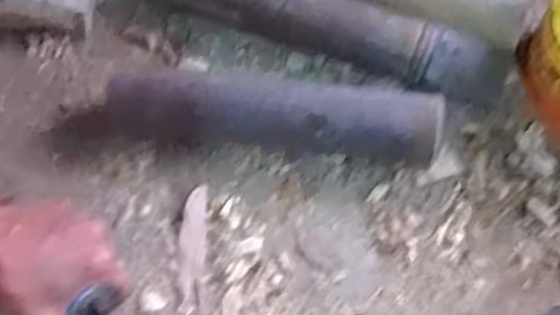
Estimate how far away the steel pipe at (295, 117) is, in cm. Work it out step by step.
Opposite edges: (104, 98), (442, 130)
Real size ≈ 27.8 cm
Size in pixels = √((442 - 104)² + (130 - 98)²) = 340 px
Focal length ≈ 730 px
Distance from the camera = focal length · real size / size in pixels = 730 · 27.8 / 340 = 59.7 cm
